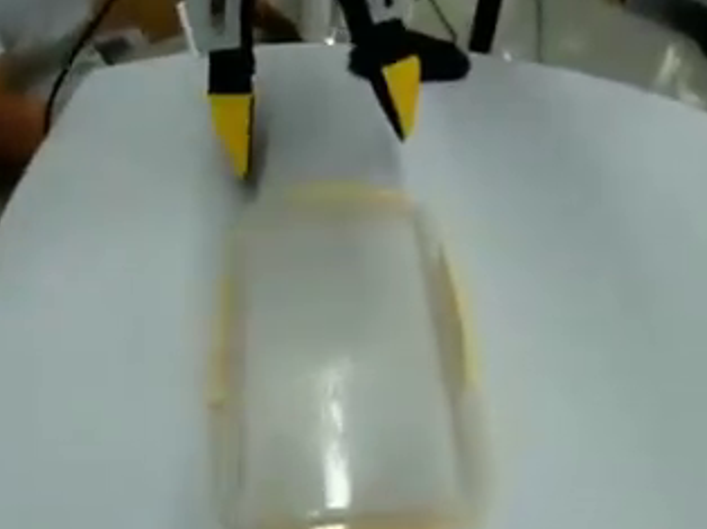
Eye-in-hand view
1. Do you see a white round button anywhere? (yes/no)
no
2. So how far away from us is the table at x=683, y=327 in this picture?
23.0 centimeters
